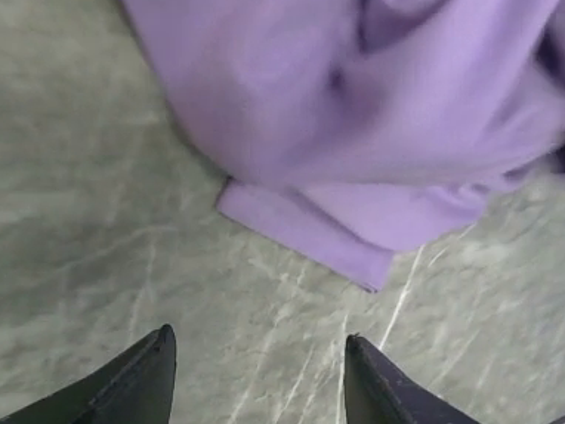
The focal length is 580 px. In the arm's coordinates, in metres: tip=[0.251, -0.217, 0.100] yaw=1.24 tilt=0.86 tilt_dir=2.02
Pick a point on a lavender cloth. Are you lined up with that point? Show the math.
Lavender cloth: at (354, 62)
Spot straight below the gripper: (115, 265)
Gap right in the picture: about 0.067 m
Gap up in the picture: about 0.072 m
Picture right, in the arm's axes = (cos(yaw), sin(yaw)) = (cos(1.24), sin(1.24)) = (0.325, 0.946)
Picture up, in the arm's axes = (-sin(yaw), cos(yaw)) = (-0.946, 0.325)
Move = gap right * picture right + gap up * picture up = 0.067 * (0.325, 0.946) + 0.072 * (-0.946, 0.325) = (-0.046, 0.087) m
Target = tip + move = (0.251, -0.217) + (-0.046, 0.087) = (0.205, -0.130) m
Length of the move = sqrt((-0.046)^2 + 0.087^2) = 0.098 m
Lined up (within 0.02 m)? 0.098 >= 0.02, so no
